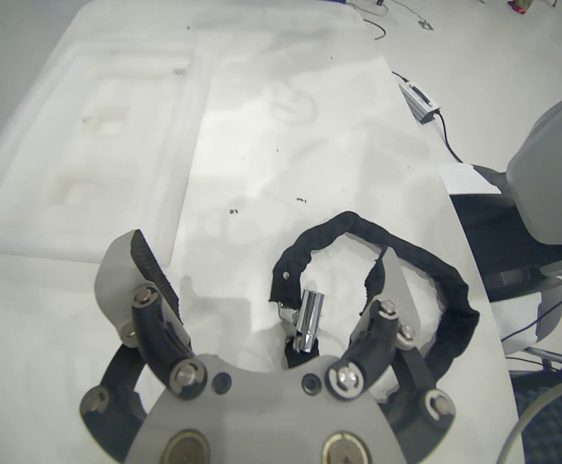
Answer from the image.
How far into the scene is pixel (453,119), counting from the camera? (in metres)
1.260 m
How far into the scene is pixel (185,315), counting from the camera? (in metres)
0.195 m
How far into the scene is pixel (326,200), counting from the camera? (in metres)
0.255 m
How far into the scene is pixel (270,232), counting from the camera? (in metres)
0.234 m
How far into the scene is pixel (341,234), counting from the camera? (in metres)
0.227 m
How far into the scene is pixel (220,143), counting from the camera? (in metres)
0.270 m
